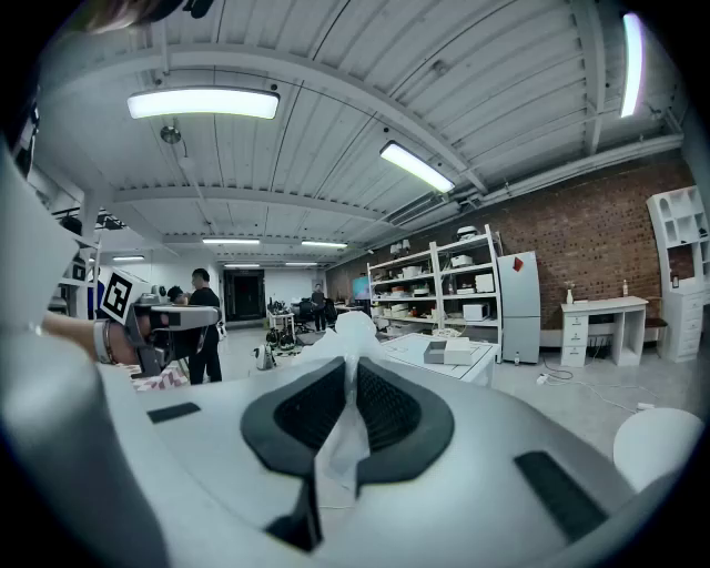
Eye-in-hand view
which one closer to camera, the spot at pixel [295, 250] or the spot at pixel [243, 220]?
Answer:
spot at pixel [243, 220]
Taking depth into account, what's the distance between the spot at pixel [316, 213] and the spot at pixel [273, 208] in m? Round it. Number only.
Answer:
0.9
does the camera sit more than 5 m from the spot at pixel [273, 208]
Answer:
no
Figure out the depth difference between the spot at pixel [316, 213] and the closer spot at pixel [438, 154]
Report lengths in m. Round it. Number only.
Answer:
1.5
What distance separates the spot at pixel [495, 307] from the camera in m? Round it. Number only.
Answer:
2.3
What distance is there between the spot at pixel [295, 250] and the spot at pixel [495, 307] in m? Round it. Number only.
Answer:
5.5
